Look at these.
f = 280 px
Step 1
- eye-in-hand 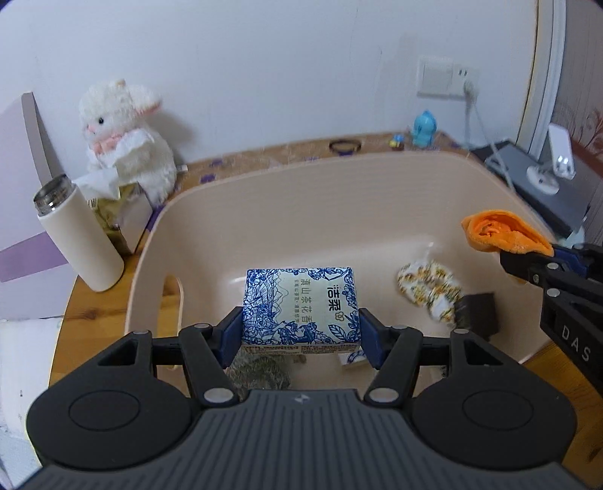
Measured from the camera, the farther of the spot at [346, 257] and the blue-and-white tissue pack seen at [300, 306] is the spot at [346, 257].
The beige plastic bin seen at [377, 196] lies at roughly 26.3 centimetres from the camera.
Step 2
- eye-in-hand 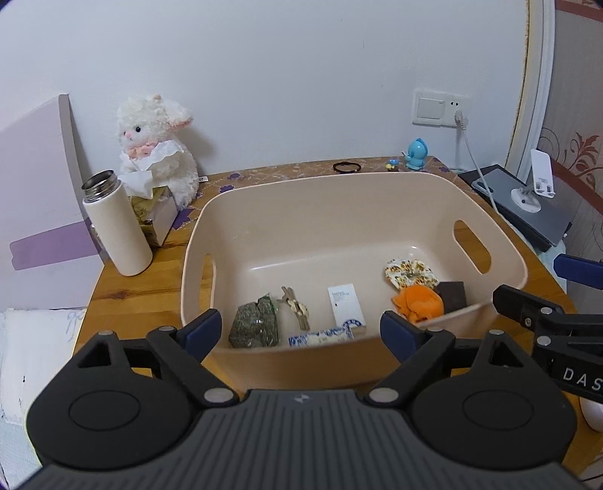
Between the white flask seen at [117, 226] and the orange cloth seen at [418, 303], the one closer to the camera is the orange cloth.
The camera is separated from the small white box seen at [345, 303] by 30.8 centimetres.
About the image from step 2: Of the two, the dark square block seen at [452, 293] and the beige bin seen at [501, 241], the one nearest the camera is the beige bin.
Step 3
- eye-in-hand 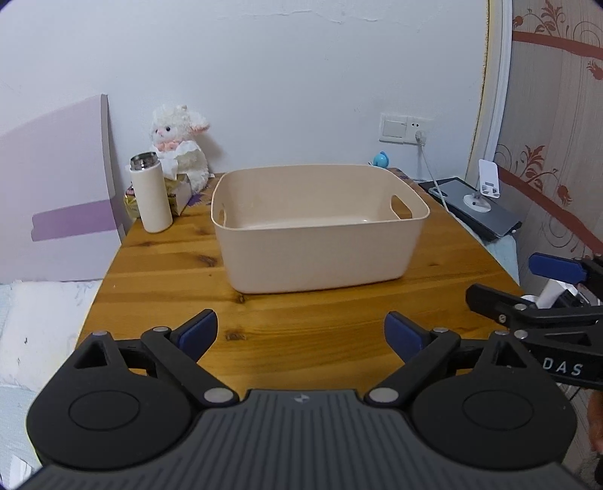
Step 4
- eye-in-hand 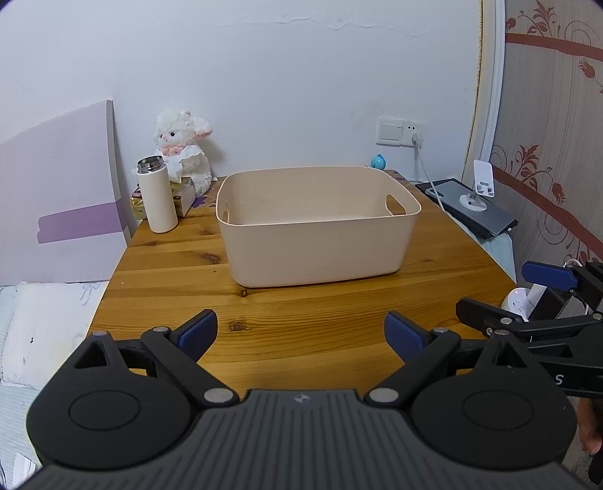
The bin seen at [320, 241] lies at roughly 35.6 centimetres from the camera.
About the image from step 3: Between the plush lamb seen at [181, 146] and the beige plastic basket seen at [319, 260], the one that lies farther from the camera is the plush lamb.
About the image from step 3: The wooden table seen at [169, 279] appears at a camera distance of 40.4 centimetres.
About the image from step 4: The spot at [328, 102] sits 72.2 centimetres from the camera.
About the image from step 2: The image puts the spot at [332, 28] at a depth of 43.1 centimetres.
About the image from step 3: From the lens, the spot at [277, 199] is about 50.2 centimetres away.
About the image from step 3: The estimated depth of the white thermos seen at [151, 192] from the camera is 46.3 centimetres.
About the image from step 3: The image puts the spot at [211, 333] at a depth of 12.7 centimetres.
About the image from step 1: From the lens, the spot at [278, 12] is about 34.8 centimetres away.
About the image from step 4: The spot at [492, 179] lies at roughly 68.2 centimetres from the camera.
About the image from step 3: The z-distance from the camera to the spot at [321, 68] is 63.9 centimetres.
